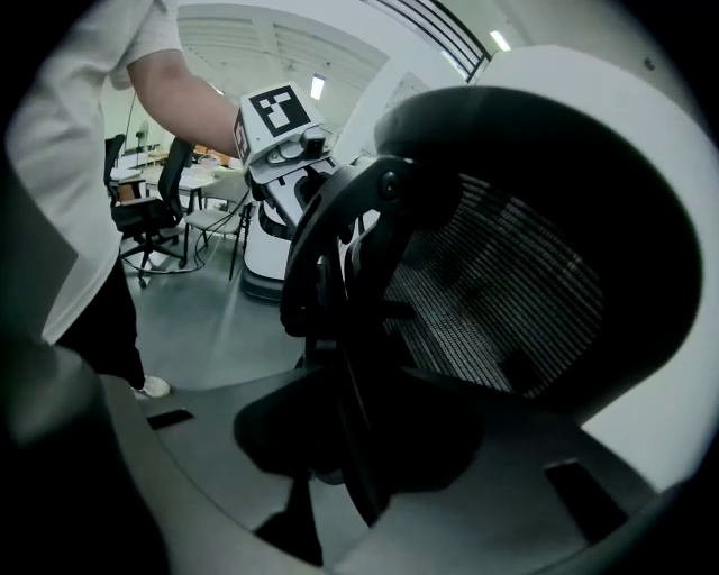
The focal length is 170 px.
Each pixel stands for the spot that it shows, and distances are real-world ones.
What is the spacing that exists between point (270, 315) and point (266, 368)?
44.0cm

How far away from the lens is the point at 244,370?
32.92 inches

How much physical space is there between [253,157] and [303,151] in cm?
5.7

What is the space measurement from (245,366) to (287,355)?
0.920 ft

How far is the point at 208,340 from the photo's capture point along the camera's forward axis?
0.831m

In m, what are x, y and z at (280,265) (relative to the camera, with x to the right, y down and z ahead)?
(-0.606, -0.123, 1.201)

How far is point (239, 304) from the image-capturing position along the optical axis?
1.142 meters

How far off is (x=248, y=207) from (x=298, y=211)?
1.346 metres

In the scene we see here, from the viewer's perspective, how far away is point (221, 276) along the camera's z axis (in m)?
1.224

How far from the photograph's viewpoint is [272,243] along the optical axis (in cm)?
105.4

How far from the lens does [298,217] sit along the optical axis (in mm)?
173

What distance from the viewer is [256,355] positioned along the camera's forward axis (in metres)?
0.943

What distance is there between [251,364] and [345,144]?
2026mm

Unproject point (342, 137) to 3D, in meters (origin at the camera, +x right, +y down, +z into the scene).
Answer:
(-0.192, -1.466, 1.411)

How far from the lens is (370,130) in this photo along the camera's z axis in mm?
1334

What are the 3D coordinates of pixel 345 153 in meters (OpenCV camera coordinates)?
(-0.157, -1.296, 1.467)

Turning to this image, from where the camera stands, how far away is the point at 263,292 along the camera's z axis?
123.0 cm
